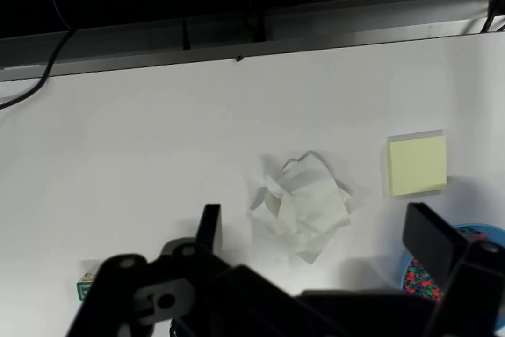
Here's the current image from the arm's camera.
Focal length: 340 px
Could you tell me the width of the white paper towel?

12.0 cm

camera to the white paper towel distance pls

50.7 cm

